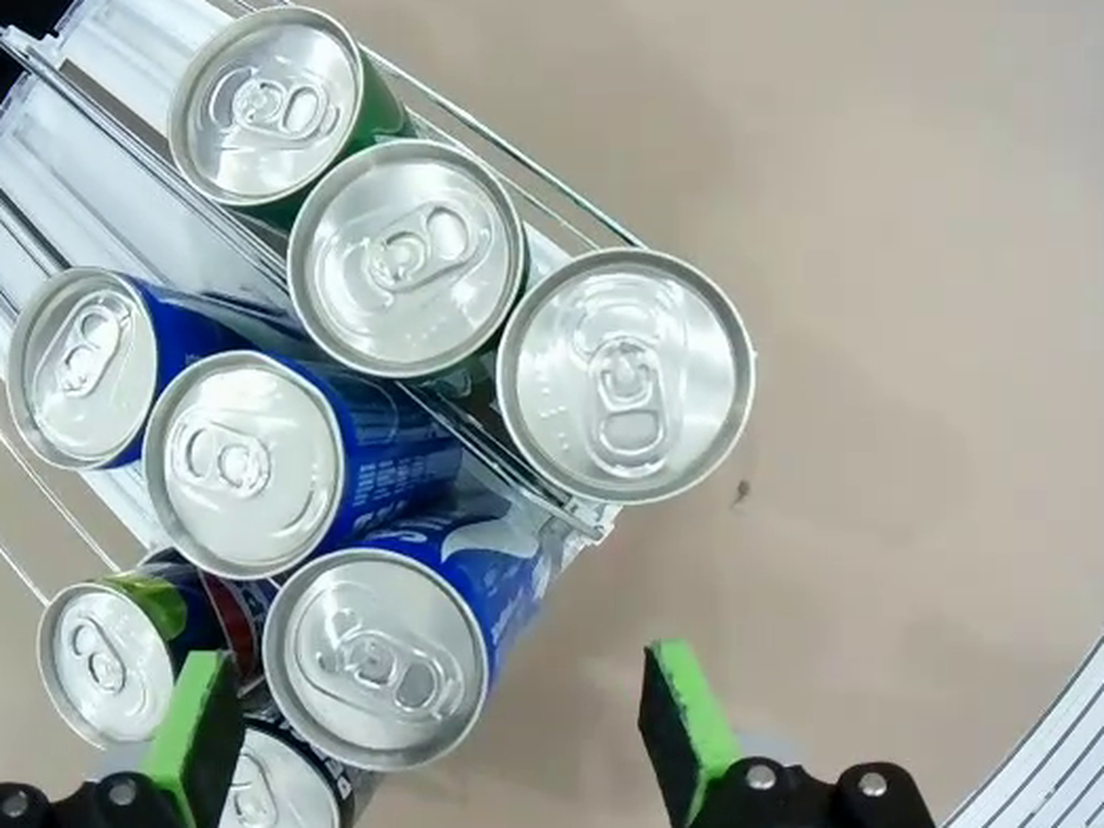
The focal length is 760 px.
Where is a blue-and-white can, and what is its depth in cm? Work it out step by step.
Position in the image: (389, 634)
Opposite edges: (309, 564), (499, 670)
Span in pixels = √((499 − 309)² + (670 − 564)²) = 218 px
Physical span ≈ 4.8 cm
Depth = focal length × physical span ÷ span in pixels = 760 × 4.8 ÷ 218 = 16.7 cm
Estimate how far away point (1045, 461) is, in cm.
24.8
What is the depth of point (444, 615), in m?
0.158
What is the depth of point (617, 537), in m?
0.289
